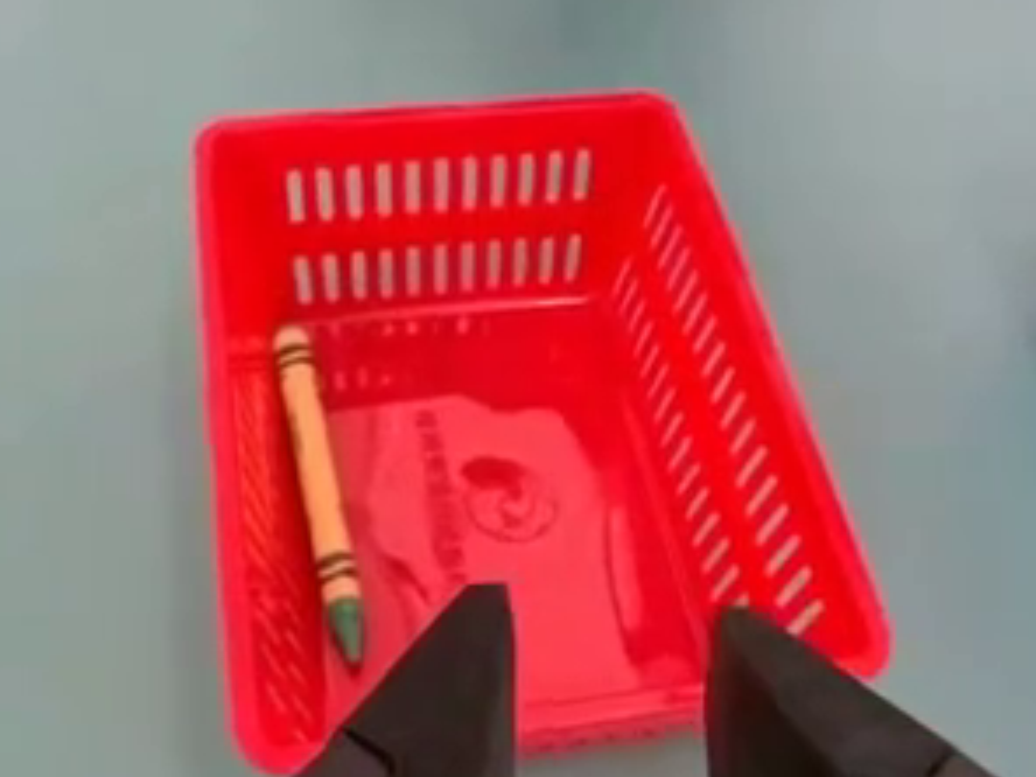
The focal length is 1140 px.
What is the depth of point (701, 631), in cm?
25.8
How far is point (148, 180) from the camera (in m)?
0.326
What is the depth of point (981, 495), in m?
0.291
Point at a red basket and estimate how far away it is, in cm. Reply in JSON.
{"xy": [757, 495], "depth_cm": 23.5}
